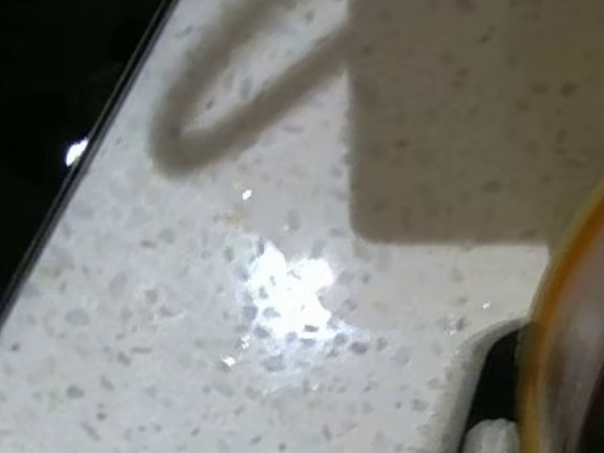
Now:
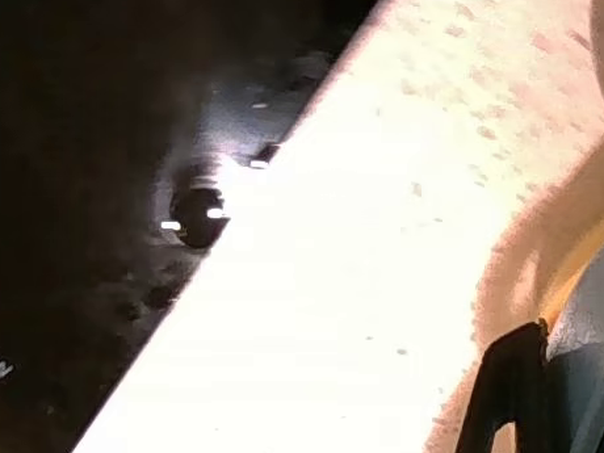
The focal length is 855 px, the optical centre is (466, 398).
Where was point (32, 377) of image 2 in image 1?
out of view
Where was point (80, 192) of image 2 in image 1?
out of view
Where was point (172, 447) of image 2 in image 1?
out of view
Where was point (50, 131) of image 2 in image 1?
out of view
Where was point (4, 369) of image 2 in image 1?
out of view
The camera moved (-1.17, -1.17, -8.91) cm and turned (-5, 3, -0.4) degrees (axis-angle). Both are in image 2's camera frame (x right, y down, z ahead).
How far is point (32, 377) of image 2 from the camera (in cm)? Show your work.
Same point in image 1: out of view, so can't triangulate
Depth ≈ 26.2 cm
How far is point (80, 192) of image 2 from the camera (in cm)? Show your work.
Same point in image 1: out of view, so can't triangulate
Depth ≈ 23.4 cm
